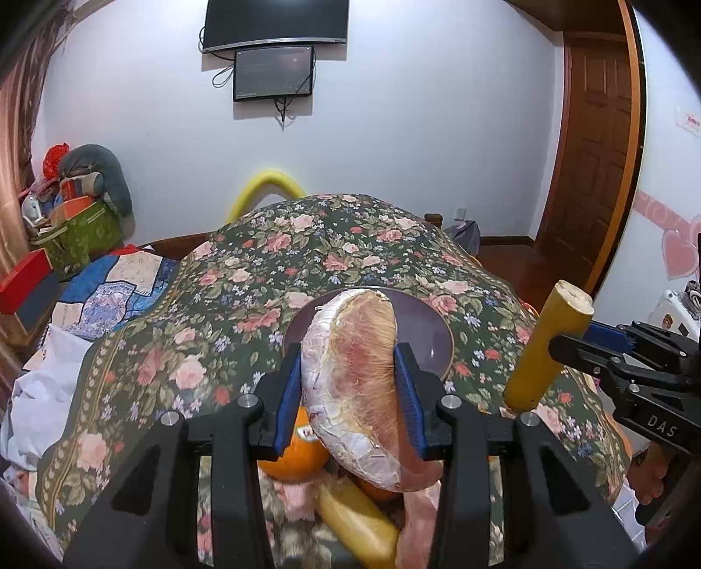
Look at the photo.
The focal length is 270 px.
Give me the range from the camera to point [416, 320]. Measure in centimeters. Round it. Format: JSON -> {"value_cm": 33}
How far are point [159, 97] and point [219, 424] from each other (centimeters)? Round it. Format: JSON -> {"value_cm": 164}
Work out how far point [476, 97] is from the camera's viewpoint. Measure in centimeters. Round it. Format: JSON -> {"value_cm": 128}
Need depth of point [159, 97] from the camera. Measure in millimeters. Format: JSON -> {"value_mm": 896}
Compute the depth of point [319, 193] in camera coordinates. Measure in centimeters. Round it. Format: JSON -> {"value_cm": 146}
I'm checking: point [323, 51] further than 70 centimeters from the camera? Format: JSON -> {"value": true}
